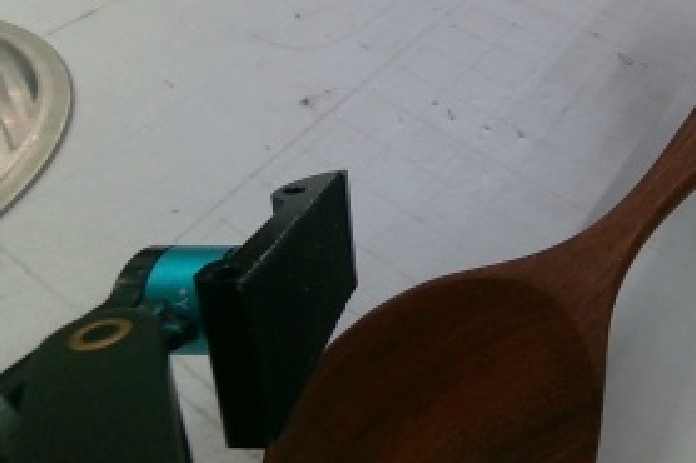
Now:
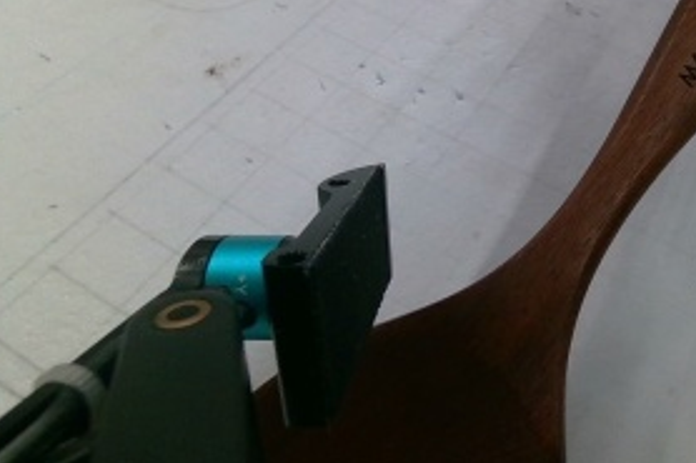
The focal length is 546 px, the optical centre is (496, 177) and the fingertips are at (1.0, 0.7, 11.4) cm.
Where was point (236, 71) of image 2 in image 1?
[326, 102]
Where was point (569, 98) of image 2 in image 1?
[619, 140]
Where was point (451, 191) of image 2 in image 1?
[512, 219]
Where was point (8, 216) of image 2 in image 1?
[140, 217]
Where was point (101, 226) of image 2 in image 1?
[213, 230]
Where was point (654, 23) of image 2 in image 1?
out of view
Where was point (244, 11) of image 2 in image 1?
[333, 49]
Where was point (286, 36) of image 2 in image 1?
[370, 73]
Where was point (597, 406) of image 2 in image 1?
[634, 420]
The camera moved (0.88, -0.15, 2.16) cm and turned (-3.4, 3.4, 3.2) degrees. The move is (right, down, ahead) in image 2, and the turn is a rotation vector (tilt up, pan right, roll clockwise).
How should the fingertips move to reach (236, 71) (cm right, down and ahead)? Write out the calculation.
Same point in image 1: (326, 102)
Lens distortion: small
With the camera's turn undone = (326, 102) rotated by (3.4, -3.4, -3.2) degrees = (283, 78)
Disparity in x = 283 - 236 = 47 px
Pixels from centre = 283 - 496 = -213 px
Depth = (focal length * move right - pixels from centre * move ahead) / disparity = (546 * 0.88 - (-213) * 2.16) / 47 = (480.48 - (-460.08)) / 47 = 940.56 / 47 = 20.0 cm
Right of the camera = (x - centre x) * depth / focal length = (236 - 496) * 20.0 / 546 = -9.5 cm
Down from the camera = (y - centre y) * depth / focal length = (71 - 177) * 20.0 / 546 = -3.9 cm
Offset = (right, down, depth) - fingertips = (-9.5, -3.9, 20.0) - (1.0, 0.7, 11.4) = (-10.5, -4.6, 8.6) cm
Between the fingers? no
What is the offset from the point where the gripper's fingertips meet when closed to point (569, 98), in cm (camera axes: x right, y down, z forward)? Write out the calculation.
Same point in image 1: (619, 140)
Lens distortion: small
With the camera's turn undone = (619, 140) rotated by (3.4, -3.4, -3.2) degrees = (583, 102)
Disparity in x = 583 - 569 = 14 px
Pixels from centre = 583 - 496 = 87 px
Depth = (focal length * move right - pixels from centre * move ahead) / disparity = (546 * 0.88 - 87 * 2.16) / 14 = (480.48 - 187.92) / 14 = 292.56 / 14 = 20.9 cm
Right of the camera = (x - centre x) * depth / focal length = (569 - 496) * 20.9 / 546 = 2.8 cm
Down from the camera = (y - centre y) * depth / focal length = (98 - 177) * 20.9 / 546 = -3.0 cm
Offset = (right, down, depth) - fingertips = (2.8, -3.0, 20.9) - (1.0, 0.7, 11.4) = (1.8, -3.7, 9.5) cm
Between the fingers? no
